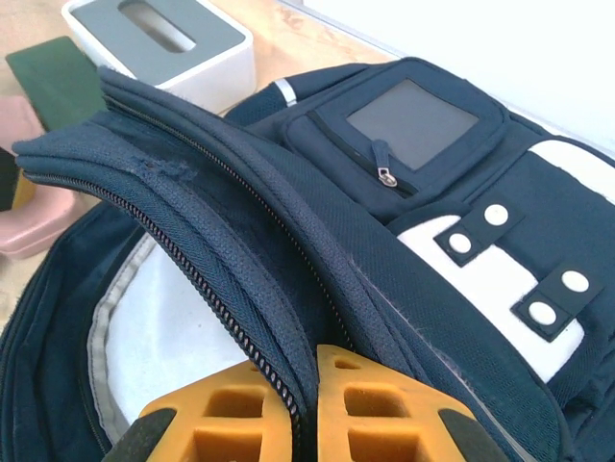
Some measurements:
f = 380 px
Input: camera to the bag at column 432, row 221 distance pls
Output: 0.235 meters.
Input: camera to pixel column 127, row 125 distance pls
Output: 0.105 meters.
Input: camera to pixel column 63, row 202 distance pls
Output: 0.308 meters.
Input: camera to pixel column 31, row 130 distance pls
Output: 0.349 meters.
Input: camera to pixel column 92, row 67 distance pls
Output: 0.392 meters.
